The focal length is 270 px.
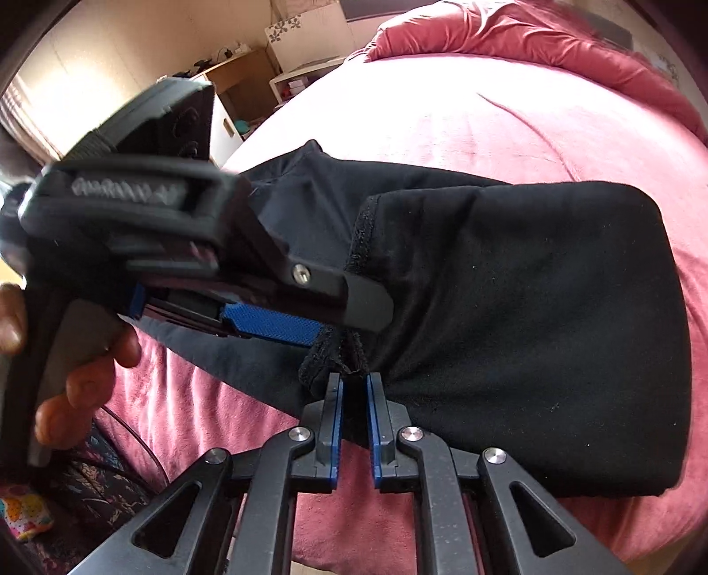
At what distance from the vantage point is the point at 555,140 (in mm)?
205

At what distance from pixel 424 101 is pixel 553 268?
1.188ft

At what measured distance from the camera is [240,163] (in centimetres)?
39.0

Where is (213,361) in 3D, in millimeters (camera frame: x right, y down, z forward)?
(-98, 38, 174)

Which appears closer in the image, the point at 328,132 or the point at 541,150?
the point at 541,150

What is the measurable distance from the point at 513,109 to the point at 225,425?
19.65 inches

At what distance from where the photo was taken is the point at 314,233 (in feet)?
0.69

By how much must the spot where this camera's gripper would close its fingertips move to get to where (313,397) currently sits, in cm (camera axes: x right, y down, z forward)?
(-2.2, 1.4, 1.6)

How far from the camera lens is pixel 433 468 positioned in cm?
6.2

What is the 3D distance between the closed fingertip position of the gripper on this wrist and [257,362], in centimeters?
7.1

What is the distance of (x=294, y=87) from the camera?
1.26 meters

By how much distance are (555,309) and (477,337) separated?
0.05m

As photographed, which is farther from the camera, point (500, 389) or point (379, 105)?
point (379, 105)

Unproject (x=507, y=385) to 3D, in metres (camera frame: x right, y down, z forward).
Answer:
(0.076, 0.037, 0.112)

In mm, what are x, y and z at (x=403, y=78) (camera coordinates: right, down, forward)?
(115, -500, 431)

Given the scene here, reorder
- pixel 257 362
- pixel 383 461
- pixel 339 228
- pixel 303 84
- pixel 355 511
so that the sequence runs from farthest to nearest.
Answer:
1. pixel 303 84
2. pixel 339 228
3. pixel 257 362
4. pixel 355 511
5. pixel 383 461

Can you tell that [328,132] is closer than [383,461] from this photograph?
No

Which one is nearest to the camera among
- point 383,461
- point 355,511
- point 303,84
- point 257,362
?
point 383,461

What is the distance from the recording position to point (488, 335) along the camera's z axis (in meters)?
0.13

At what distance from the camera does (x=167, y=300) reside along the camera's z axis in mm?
119

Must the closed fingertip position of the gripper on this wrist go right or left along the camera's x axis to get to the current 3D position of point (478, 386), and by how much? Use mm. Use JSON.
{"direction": "right", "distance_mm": 61}

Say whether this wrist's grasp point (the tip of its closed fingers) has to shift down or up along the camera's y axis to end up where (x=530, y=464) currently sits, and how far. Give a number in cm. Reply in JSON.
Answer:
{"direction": "down", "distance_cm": 3.7}

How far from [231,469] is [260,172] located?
1.069 ft

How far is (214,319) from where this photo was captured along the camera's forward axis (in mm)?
133

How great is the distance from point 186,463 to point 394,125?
16.67 inches

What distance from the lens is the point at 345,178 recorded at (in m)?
0.21

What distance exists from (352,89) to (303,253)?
505mm
